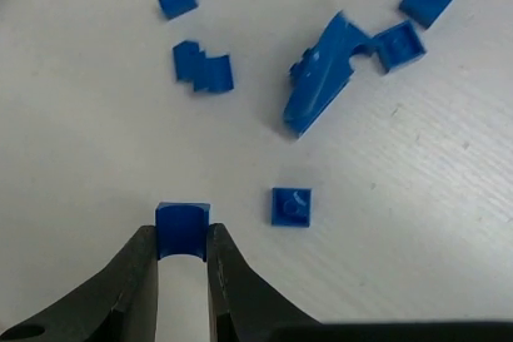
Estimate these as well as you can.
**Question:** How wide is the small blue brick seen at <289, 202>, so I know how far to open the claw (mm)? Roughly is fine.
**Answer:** 16 millimeters.

